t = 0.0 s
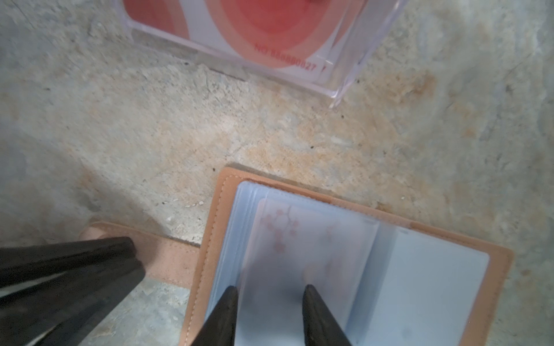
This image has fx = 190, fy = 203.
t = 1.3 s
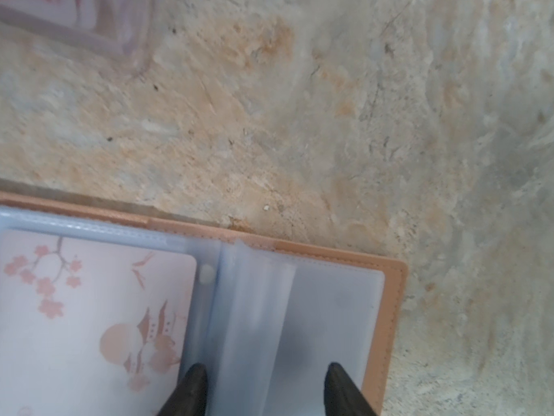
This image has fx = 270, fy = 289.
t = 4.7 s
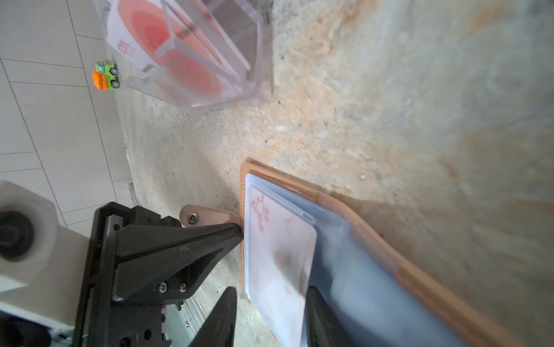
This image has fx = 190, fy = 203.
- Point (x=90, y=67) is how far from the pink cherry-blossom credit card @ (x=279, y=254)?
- 643 millimeters
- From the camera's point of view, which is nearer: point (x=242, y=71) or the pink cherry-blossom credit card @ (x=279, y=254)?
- Point (x=242, y=71)
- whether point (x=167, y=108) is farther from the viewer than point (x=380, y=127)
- Yes
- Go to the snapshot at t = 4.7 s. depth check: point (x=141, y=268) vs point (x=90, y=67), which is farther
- Point (x=90, y=67)
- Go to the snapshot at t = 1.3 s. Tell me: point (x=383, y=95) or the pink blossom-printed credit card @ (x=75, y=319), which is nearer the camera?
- The pink blossom-printed credit card @ (x=75, y=319)
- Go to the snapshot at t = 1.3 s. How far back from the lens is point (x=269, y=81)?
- 101 millimeters
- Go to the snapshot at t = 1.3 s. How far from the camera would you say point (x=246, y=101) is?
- 99 millimeters
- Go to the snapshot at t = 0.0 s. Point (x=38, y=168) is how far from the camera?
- 98 millimeters
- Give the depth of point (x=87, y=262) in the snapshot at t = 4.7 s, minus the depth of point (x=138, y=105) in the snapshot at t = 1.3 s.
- 37 millimeters
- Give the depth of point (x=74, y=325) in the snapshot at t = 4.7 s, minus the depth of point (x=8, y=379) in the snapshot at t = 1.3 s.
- 35 millimeters
